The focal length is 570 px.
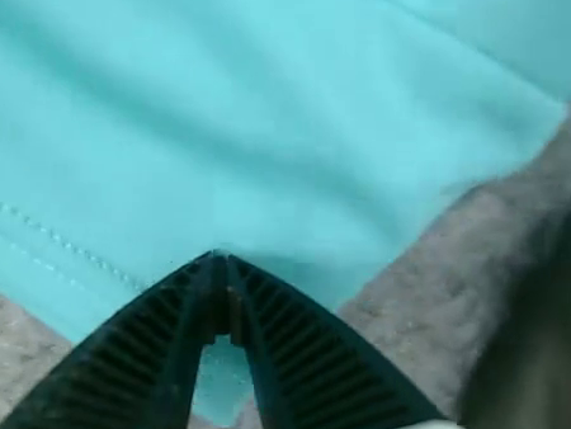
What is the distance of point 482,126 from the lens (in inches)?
4.79

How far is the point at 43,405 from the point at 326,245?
2.58 inches

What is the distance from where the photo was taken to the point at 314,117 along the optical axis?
0.120 meters

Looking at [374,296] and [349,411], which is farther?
[374,296]

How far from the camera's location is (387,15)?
0.373 feet

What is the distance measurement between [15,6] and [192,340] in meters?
0.073

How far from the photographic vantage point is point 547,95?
121 mm

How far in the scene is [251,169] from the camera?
12.4 cm

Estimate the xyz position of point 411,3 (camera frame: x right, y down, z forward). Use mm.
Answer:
(25, -42, 113)

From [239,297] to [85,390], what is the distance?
0.034 meters

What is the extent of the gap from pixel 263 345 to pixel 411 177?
0.049 metres

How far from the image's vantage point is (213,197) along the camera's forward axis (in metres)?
0.125

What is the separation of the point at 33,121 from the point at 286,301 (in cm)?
6.3

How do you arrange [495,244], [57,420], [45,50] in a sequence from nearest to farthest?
[57,420] → [45,50] → [495,244]

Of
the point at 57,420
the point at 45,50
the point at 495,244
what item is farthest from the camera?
the point at 495,244

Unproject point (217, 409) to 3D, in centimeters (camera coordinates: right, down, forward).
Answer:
(-1.6, 4.7, 13.9)

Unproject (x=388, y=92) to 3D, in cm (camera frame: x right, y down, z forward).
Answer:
(2.1, -2.5, 11.8)

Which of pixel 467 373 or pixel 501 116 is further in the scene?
pixel 467 373

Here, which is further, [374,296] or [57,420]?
[374,296]

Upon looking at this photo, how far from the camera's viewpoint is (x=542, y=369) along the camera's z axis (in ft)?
0.431

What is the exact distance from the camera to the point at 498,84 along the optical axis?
119mm

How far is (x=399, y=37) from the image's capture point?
11.5 cm

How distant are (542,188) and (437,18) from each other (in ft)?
0.154
